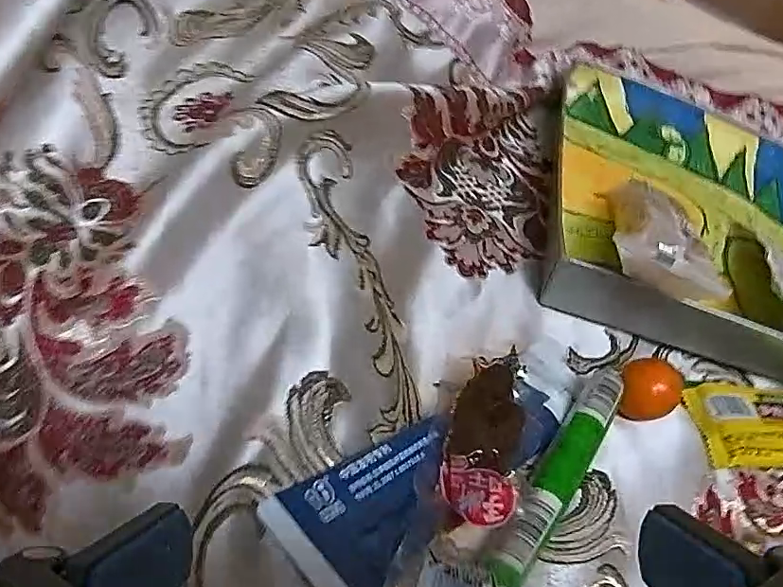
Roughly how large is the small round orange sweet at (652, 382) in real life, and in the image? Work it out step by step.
Actual span ≈ 2.9 cm
Endpoints: (650, 419), (654, 358)
Apparent span = √((654 − 650)² + (419 − 358)²) = 61 px
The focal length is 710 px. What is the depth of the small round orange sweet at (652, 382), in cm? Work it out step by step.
Depth = focal length × actual span ÷ apparent span = 710 × 2.9 ÷ 61 = 33.8 cm
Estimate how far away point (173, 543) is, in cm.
12.5
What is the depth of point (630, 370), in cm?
32.1
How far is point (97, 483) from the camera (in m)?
0.204
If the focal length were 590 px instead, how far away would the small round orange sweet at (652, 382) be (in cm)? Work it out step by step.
Depth = focal length × actual span ÷ apparent span = 590 × 2.9 ÷ 61 = 28.0 cm
